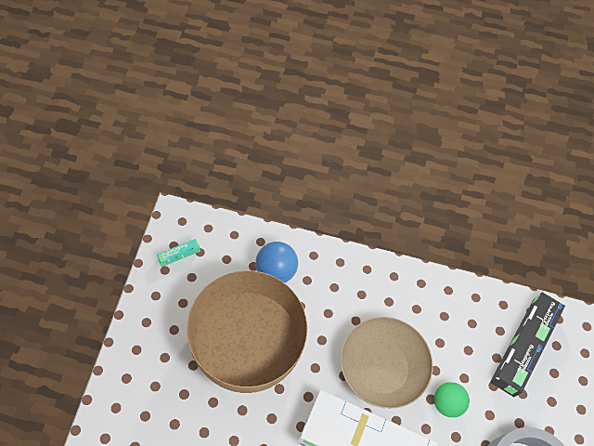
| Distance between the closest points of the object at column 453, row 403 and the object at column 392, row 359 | 1.6 centimetres |
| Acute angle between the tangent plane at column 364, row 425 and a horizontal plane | 0 degrees |
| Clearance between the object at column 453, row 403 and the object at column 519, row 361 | 4.3 centimetres |
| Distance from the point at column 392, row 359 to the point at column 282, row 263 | 18.6 centimetres |
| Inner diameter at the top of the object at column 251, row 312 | 14.3 centimetres |
